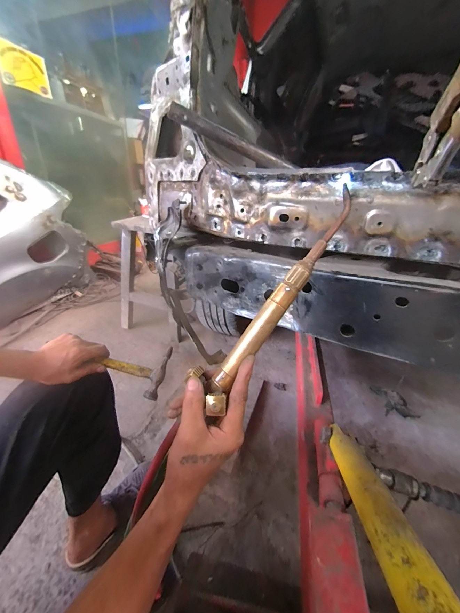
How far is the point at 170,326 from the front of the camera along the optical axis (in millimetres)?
1307

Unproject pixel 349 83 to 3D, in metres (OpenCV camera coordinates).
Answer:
(0.695, -1.293, 1.414)

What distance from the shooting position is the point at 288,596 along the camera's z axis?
46.2cm

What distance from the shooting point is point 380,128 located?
3.868ft

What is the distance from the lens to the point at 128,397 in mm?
1002

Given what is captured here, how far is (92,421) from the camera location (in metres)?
0.482

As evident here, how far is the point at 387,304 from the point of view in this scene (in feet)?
1.031

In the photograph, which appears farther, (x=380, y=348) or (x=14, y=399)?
(x=14, y=399)

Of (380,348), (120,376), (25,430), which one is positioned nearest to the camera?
(380,348)

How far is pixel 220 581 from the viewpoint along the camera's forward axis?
48.3 centimetres

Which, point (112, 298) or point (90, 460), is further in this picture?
point (112, 298)

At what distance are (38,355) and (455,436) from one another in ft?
4.471

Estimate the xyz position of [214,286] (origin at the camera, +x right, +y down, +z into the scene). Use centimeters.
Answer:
(-3.1, -4.0, 47.6)

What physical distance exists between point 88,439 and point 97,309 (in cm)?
123.1

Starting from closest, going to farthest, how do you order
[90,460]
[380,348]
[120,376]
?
1. [380,348]
2. [90,460]
3. [120,376]

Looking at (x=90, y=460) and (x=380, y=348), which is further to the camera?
(x=90, y=460)

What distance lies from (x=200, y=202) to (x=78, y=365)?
0.387m

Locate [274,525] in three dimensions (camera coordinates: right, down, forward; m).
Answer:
(0.119, 0.591, 0.659)

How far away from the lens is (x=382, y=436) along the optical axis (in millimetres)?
898

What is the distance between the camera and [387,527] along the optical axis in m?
0.294

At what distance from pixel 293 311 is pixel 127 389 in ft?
2.936

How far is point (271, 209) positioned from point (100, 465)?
630mm

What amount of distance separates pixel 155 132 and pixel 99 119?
2.104m
